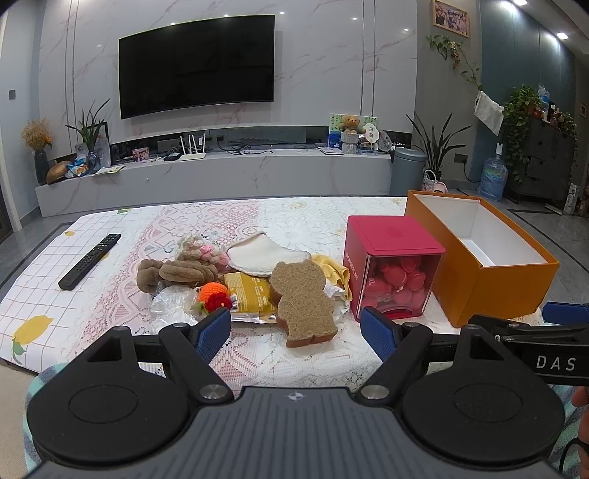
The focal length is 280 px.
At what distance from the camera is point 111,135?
1.744 metres

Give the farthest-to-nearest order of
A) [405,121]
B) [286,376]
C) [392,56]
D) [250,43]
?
[405,121] > [392,56] > [250,43] > [286,376]

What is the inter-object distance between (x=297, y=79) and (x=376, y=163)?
854 millimetres

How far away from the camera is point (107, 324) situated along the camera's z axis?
34.4 centimetres

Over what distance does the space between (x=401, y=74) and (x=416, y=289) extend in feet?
6.953

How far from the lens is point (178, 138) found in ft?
6.120

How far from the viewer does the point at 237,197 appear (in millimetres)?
1916

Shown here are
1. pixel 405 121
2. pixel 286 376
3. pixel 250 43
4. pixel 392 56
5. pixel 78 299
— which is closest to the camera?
pixel 286 376

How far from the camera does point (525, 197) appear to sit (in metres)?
2.123

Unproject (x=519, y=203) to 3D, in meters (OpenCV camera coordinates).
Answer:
(2.336, -0.466, 2.144)

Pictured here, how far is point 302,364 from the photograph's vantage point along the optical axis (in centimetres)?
31.8

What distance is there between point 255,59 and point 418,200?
1.697 meters

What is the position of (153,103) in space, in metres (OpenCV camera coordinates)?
(-1.048, -1.054, 1.614)

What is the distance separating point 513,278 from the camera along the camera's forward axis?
1.038 feet

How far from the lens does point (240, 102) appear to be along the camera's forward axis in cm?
172.3

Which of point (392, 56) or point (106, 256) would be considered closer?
point (106, 256)

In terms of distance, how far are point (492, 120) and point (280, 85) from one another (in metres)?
1.921

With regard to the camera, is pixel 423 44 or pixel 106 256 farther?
pixel 423 44

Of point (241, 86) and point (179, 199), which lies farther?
point (179, 199)

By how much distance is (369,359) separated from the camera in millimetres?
323

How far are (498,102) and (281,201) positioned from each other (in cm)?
259.0

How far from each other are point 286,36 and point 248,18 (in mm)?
315

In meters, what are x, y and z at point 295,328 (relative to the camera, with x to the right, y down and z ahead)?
(-0.001, 0.097, 0.323)
